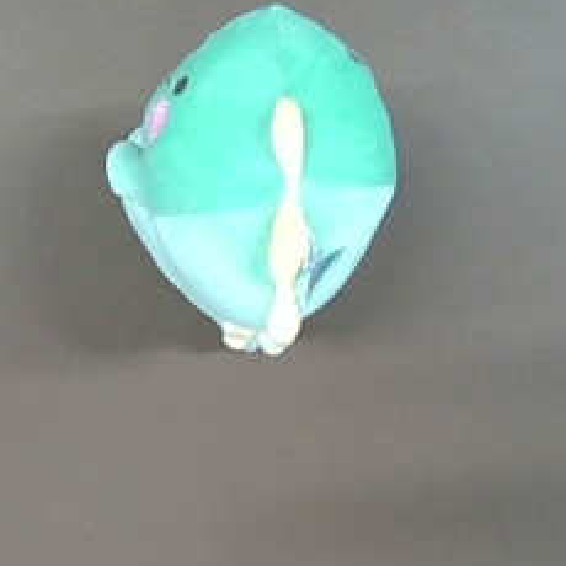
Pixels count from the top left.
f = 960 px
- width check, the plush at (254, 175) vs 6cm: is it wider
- yes
